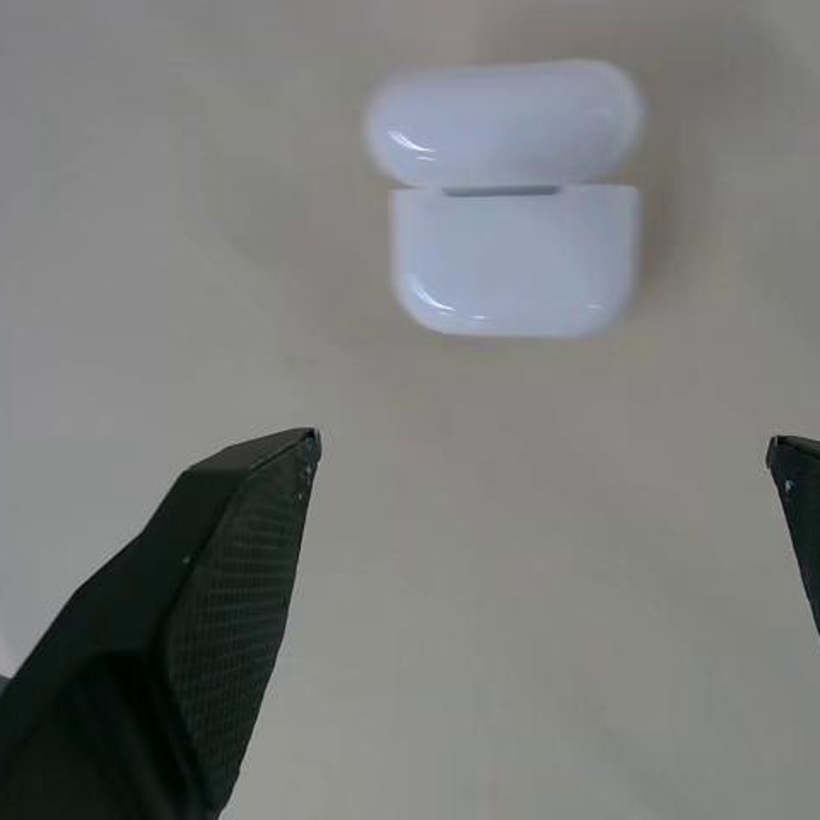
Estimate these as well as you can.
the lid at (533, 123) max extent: 1.8 in
